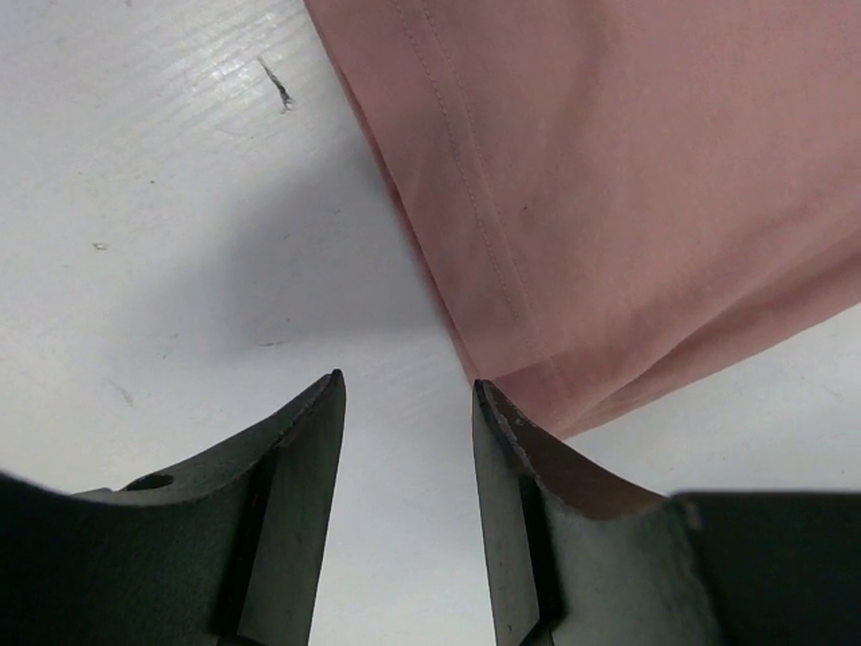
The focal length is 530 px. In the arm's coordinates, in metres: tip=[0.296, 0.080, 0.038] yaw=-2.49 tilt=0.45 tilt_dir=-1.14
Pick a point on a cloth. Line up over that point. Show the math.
Cloth: at (623, 178)
Going straight down, the gripper lands at: (402, 337)
Error right in the picture ≈ 0.068 m
Error up in the picture ≈ 0.053 m
Picture right, in the arm's axes = (cos(yaw), sin(yaw)) = (cos(-2.49), sin(-2.49)) = (-0.795, -0.606)
Picture up, in the arm's axes = (-sin(yaw), cos(yaw)) = (0.606, -0.795)
Move = error right × picture right + error up × picture up = 0.068 × (-0.795, -0.606) + 0.053 × (0.606, -0.795) = (-0.022, -0.083) m
New position = tip + move = (0.296, 0.080) + (-0.022, -0.083) = (0.274, -0.003) m
Distance to move = √((-0.022)² + (-0.083)²) = 0.086 m
Lined up already (within 0.02 m)? 0.086 ≥ 0.02, so no
